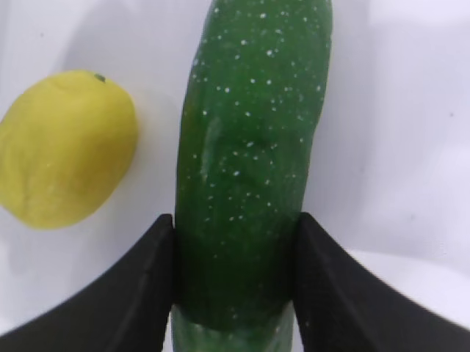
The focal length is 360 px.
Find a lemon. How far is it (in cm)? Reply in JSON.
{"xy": [67, 150], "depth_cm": 13.0}
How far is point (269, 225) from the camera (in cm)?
9.5
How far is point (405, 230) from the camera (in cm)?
11.8
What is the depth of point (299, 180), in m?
0.10
